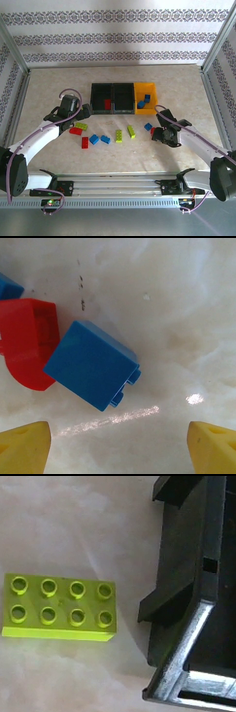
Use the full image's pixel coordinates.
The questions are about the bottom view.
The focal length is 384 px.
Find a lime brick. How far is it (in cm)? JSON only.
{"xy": [59, 605], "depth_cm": 21.2}
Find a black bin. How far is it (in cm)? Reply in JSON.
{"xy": [207, 513], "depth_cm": 17.8}
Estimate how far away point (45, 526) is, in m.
0.24
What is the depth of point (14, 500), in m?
0.24
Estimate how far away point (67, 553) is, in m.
0.24
